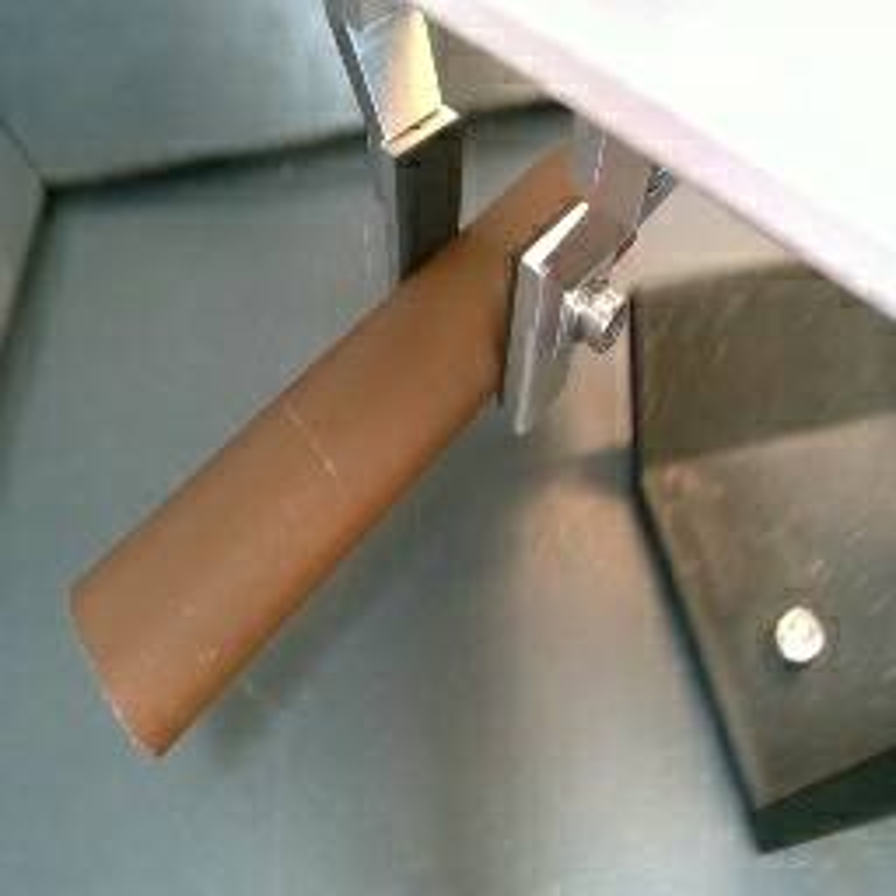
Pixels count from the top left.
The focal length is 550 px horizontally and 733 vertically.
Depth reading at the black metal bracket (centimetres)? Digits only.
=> 16.4
